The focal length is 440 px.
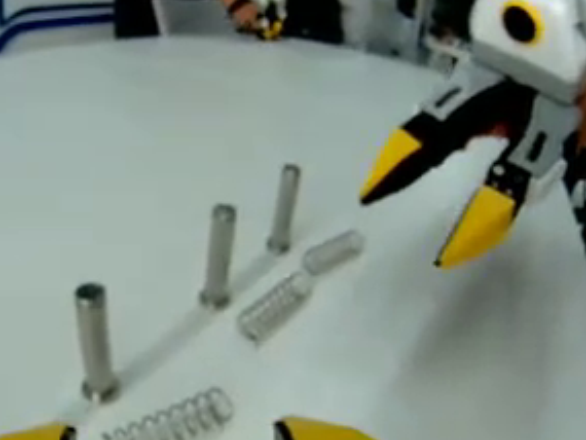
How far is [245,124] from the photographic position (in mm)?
529

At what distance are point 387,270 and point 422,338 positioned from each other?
0.215 feet

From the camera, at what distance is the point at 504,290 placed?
30.3cm

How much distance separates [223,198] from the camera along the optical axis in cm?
34.6

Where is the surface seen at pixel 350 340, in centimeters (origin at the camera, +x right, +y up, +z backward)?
(3.3, -6.4, -23.1)

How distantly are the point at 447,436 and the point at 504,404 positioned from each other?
4.9 centimetres

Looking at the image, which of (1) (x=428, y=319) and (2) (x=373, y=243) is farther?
(2) (x=373, y=243)

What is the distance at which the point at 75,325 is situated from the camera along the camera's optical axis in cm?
19.5

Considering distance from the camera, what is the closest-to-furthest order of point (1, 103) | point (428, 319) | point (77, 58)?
point (428, 319) < point (1, 103) < point (77, 58)

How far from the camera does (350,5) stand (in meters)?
2.31

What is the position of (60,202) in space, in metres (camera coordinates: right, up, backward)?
(-0.174, 0.014, -0.295)

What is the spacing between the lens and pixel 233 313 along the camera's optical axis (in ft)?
0.76

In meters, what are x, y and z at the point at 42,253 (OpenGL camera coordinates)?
(-0.154, -0.022, -0.237)

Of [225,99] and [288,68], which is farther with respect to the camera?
[288,68]

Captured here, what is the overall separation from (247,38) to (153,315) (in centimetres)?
146.9

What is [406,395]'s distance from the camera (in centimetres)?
20.3

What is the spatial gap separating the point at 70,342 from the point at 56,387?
29mm

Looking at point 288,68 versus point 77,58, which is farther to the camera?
point 288,68

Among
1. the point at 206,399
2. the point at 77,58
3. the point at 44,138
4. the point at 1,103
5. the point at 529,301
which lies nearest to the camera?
the point at 206,399

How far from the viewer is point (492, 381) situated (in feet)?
0.72

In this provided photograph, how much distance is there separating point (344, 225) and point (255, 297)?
0.12m

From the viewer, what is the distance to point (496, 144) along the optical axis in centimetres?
69.7

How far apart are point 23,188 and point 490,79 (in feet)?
1.16
